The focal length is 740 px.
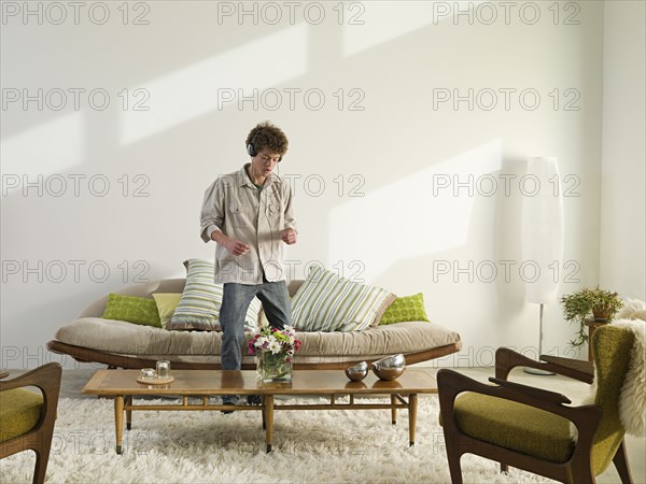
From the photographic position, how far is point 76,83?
5.65 meters

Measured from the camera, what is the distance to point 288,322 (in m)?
4.31

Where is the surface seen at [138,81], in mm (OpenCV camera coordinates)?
(-1413, -1232, 5695)

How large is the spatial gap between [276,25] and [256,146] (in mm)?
2113

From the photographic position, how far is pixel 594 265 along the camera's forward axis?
6.10 m

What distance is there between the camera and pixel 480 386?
276cm

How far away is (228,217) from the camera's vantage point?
13.7 ft

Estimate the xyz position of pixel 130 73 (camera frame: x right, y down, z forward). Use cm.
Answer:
(-147, -129, 569)

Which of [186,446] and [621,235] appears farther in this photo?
[621,235]

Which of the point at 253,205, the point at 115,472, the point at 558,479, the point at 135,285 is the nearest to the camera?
the point at 558,479

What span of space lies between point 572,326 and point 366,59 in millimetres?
2739

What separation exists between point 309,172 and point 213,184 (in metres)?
1.75

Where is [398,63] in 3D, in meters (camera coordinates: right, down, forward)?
(0.60, -1.41, 5.90)

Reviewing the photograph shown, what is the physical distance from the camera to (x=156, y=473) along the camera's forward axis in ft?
10.4

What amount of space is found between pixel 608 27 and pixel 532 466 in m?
4.46

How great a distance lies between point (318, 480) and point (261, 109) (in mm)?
3382

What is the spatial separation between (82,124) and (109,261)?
107cm

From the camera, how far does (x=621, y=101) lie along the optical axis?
18.9 feet

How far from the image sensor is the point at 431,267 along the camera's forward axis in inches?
234

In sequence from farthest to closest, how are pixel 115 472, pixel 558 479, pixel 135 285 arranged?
pixel 135 285, pixel 115 472, pixel 558 479

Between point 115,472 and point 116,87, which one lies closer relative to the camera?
point 115,472

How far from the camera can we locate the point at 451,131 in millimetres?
5953

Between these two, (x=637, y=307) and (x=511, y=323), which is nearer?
(x=637, y=307)
